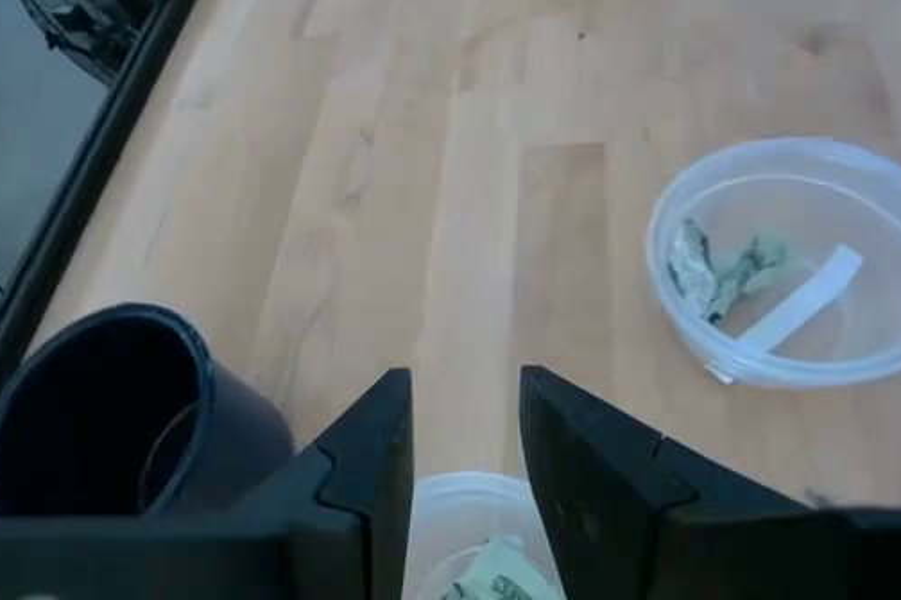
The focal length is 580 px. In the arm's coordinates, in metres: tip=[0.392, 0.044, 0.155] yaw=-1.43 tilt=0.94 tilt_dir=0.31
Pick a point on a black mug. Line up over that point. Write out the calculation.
Black mug: pixel (129, 432)
Spot straight below the gripper: (513, 516)
Offset right in the image ≈ -0.183 m
Offset up in the image ≈ 0.050 m
Image right, in the arm's axes = (cos(yaw), sin(yaw)) = (cos(-1.43), sin(-1.43)) = (0.140, -0.990)
Image up, in the arm's axes = (-sin(yaw), cos(yaw)) = (0.990, 0.140)
Move = offset right * image right + offset up * image up = -0.183 * (0.140, -0.990) + 0.050 * (0.990, 0.140) = (0.024, 0.188) m
New position = tip + move = (0.392, 0.044) + (0.024, 0.188) = (0.416, 0.232) m
Length of the move = sqrt(0.024^2 + 0.188^2) = 0.190 m
Already lined up (within 0.02 m)? 0.190 >= 0.02, so no
